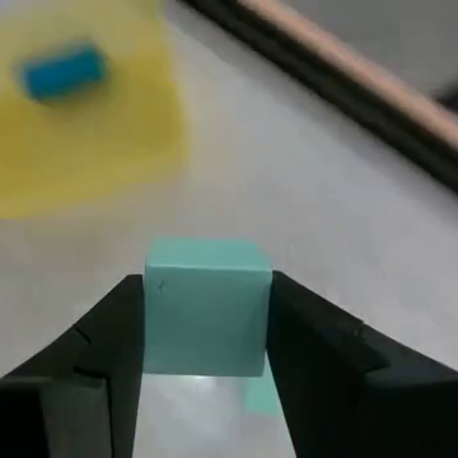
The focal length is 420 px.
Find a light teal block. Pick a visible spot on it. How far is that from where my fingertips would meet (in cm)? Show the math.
Where the fingertips would meet: pixel (213, 297), depth ≈ 10.9 cm
Light teal block: pixel (205, 305), depth ≈ 10.0 cm
Ahead = object depth - fingertip depth = 10.0 - 10.9 = -0.9 cm
Right of the fingertips ≈ -0.3 cm
Down from the fingertips ≈ 0.0 cm
Straight-line distance = √(ahead² + right² + down²) = √((-0.9)² + (-0.3)² + 0.0²) = 0.9 cm
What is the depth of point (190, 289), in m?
0.099
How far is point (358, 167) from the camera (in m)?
0.289
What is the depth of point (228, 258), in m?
0.105
